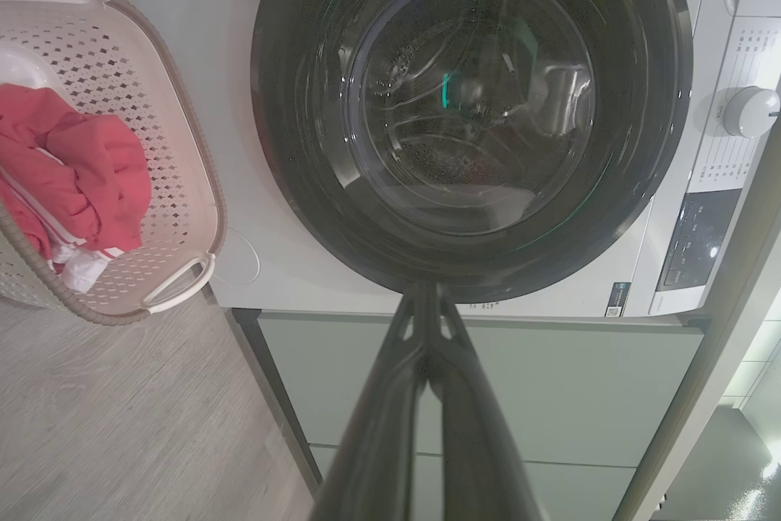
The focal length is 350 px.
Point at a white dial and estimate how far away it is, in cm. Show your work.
Location: (748, 112)
Edge pixels: (745, 138), (755, 86)
Apparent size = sqrt((755 - 745)^2 + (138 - 86)^2) = 53 px
Actual size ≈ 5.7 cm
Distance = focal length * actual size / apparent size = 350 * 5.7 / 53 = 37.6 cm
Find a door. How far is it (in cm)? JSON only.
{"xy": [474, 138], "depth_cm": 48.0}
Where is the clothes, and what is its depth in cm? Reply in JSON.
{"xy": [69, 174], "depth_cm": 32.5}
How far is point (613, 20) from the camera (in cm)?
35.6
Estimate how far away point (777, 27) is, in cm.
36.8
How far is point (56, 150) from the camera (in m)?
0.339
